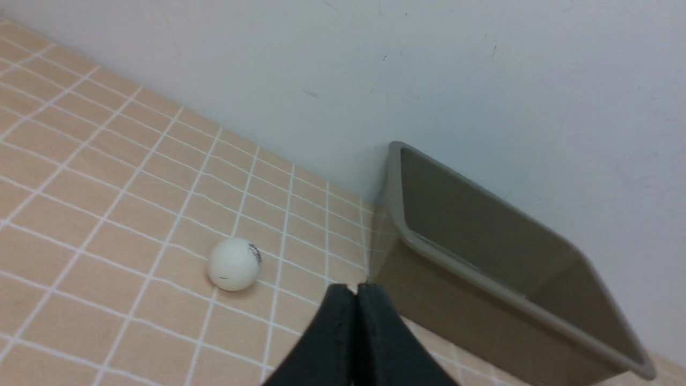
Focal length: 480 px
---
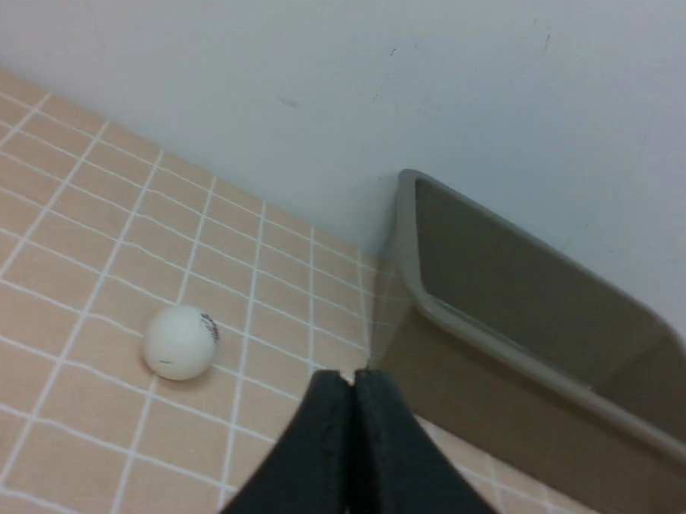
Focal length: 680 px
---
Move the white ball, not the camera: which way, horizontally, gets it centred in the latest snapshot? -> Right
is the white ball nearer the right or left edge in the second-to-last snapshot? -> Left
